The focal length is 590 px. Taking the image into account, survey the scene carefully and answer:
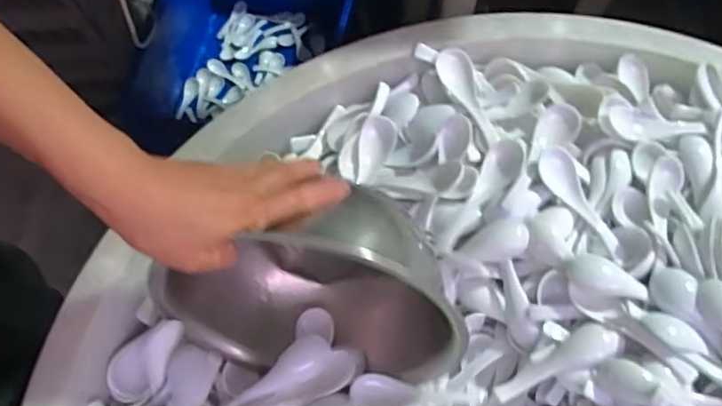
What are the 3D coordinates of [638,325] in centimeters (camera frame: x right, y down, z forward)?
(22.9, 10.1, 48.5)

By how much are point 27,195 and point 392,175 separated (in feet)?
3.37

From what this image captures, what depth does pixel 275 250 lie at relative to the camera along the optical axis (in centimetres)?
56.3

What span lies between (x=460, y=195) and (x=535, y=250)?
3.36 inches

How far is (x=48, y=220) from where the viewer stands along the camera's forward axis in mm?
1291

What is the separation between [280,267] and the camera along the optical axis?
0.58m

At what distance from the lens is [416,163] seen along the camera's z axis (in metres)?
0.59

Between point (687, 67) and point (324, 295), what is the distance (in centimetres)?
42.7

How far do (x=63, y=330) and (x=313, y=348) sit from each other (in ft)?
0.67

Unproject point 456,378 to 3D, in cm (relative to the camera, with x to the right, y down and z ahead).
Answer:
(8.9, 16.3, 54.6)

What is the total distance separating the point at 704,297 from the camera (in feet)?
1.59

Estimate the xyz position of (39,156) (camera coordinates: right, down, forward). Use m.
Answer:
(-0.179, -0.026, 0.332)

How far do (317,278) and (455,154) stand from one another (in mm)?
181

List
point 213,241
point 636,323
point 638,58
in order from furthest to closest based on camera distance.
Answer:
point 638,58, point 636,323, point 213,241

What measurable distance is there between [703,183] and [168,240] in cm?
48.3

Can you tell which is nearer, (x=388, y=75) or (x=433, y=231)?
(x=433, y=231)

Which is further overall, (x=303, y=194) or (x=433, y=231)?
(x=433, y=231)

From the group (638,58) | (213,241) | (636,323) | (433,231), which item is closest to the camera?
(213,241)

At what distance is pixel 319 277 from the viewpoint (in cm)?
58.7

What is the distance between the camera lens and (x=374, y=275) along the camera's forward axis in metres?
0.58

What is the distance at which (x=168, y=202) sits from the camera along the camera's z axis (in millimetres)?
361

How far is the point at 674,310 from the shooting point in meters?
0.49
